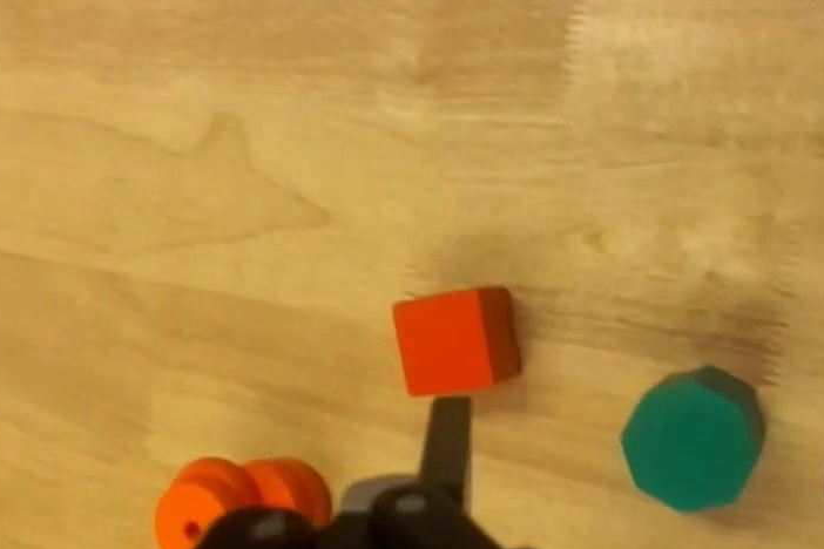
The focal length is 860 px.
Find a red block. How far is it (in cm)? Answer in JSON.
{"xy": [456, 327], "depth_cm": 28.2}
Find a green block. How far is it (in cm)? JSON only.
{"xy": [695, 429], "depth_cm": 24.8}
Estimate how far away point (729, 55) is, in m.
0.271
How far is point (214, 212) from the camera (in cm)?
34.6
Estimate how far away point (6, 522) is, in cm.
40.3
